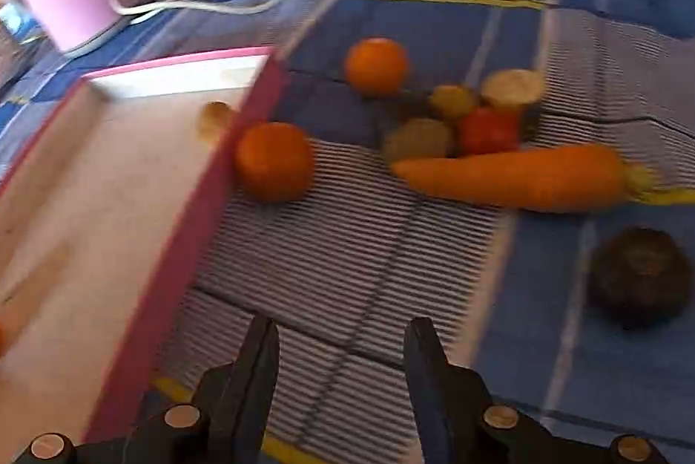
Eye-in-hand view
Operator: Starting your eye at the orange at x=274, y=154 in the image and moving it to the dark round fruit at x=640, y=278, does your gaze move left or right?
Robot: Right.
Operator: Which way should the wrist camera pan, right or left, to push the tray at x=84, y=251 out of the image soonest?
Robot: Right.
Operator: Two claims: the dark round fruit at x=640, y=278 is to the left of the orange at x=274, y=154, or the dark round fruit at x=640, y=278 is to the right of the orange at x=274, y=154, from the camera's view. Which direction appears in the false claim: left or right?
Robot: Left.
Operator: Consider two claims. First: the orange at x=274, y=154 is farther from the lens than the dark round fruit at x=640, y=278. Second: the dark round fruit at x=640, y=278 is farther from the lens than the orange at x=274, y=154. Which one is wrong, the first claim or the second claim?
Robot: The second claim.
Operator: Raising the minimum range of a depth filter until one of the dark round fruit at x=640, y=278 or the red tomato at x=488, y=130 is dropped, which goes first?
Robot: The dark round fruit.
